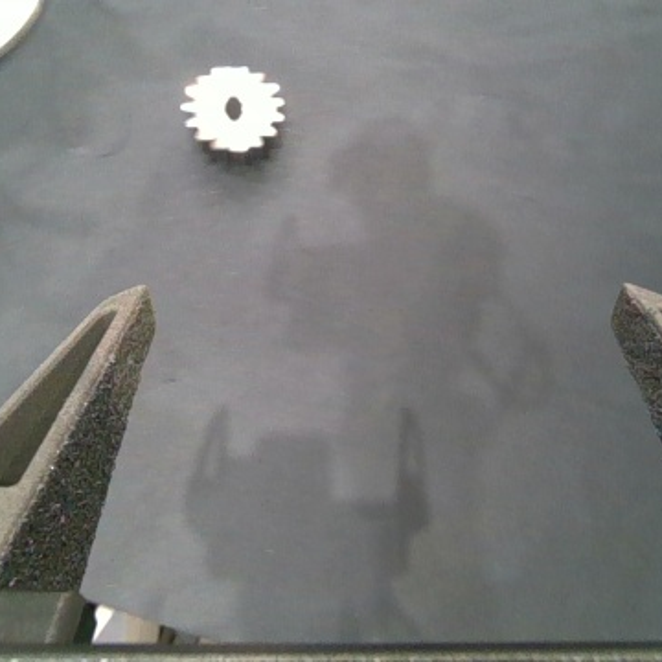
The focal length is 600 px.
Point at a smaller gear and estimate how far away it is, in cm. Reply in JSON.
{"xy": [232, 103], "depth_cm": 32.9}
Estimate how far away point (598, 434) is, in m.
0.343
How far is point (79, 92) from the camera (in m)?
0.347
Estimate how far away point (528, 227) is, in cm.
35.7
